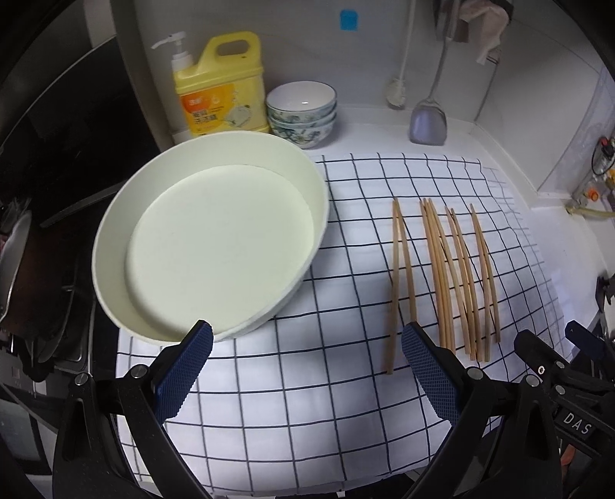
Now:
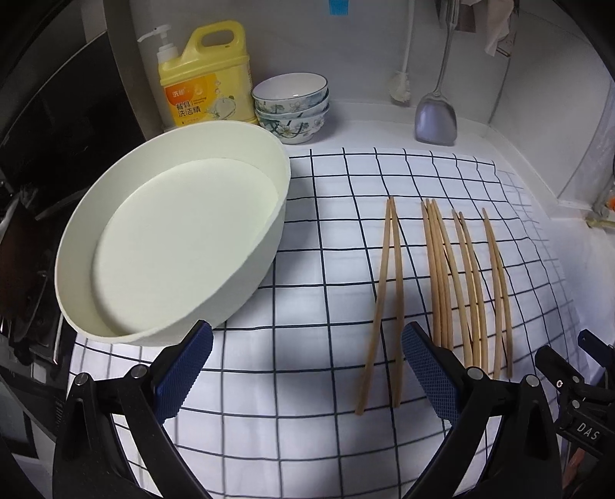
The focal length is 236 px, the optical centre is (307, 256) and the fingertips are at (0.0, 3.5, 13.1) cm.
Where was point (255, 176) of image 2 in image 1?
[280, 183]
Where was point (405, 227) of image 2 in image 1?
[409, 224]
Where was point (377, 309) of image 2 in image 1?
[394, 291]
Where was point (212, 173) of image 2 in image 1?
[237, 180]
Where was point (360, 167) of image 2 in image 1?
[367, 171]
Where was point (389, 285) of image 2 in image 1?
[401, 272]
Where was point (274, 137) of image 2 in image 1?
[297, 148]
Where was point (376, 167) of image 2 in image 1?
[380, 171]
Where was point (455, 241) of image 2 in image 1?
[449, 234]
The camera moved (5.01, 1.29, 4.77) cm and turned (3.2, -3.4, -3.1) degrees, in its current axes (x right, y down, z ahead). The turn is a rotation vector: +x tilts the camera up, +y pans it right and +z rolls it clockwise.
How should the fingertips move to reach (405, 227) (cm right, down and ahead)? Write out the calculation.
Match in image 1: (409, 224)
Lens distortion: too large to triangulate
Depth: about 25.5 cm
Right of the camera: about 11.3 cm
Down from the camera: about -3.4 cm
Offset = (right, down, depth) - fingertips = (11.3, -3.4, 25.5) - (0.0, 3.5, 13.1) = (11.3, -6.9, 12.4) cm
Would closing now pinch that exact spot? no
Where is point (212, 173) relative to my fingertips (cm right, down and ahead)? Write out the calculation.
Match in image 1: (237, 180)
Lens distortion: too large to triangulate
Depth: about 28.0 cm
Right of the camera: about -12.6 cm
Down from the camera: about -11.1 cm
Offset = (right, down, depth) - fingertips = (-12.6, -11.1, 28.0) - (0.0, 3.5, 13.1) = (-12.6, -14.6, 14.9) cm
Would closing now pinch that exact spot? no
